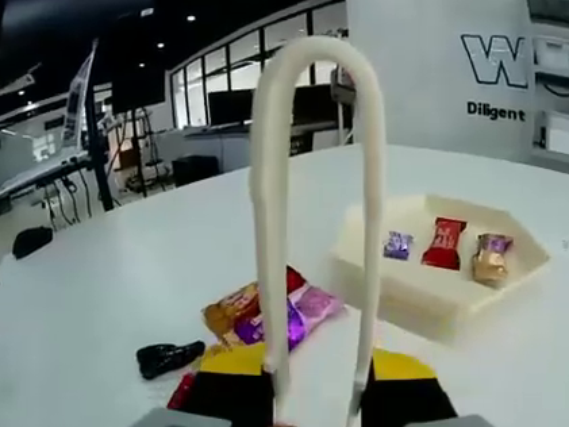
Q: What depth does the camera see the surface at 477,26 at? In feet, please.
A: 5.1
Q: What depth does the camera see the surface at 456,241 at? In feet, please.
A: 0.8
Q: What depth does the camera see the surface at 392,97 at? In feet, please.
A: 7.6
Q: What depth does the camera see the surface at 457,315 at? In feet, please.
A: 0.5
